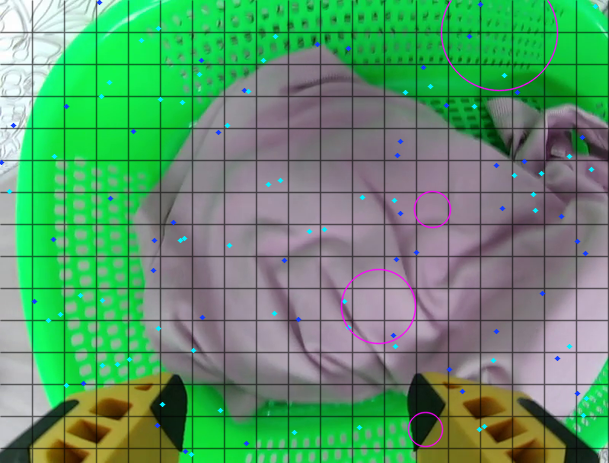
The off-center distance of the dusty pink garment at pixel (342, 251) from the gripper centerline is 0.7 inches to the right.
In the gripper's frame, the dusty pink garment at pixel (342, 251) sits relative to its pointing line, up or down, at 0.2 inches up.
